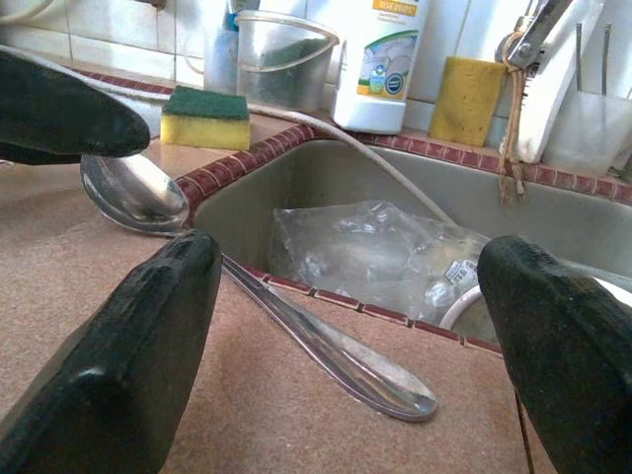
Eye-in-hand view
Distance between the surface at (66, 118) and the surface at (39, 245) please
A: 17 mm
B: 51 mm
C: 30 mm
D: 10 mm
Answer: B
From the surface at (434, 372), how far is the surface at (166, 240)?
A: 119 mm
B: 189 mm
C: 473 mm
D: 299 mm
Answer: A
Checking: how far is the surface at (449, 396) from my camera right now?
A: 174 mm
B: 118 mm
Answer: B
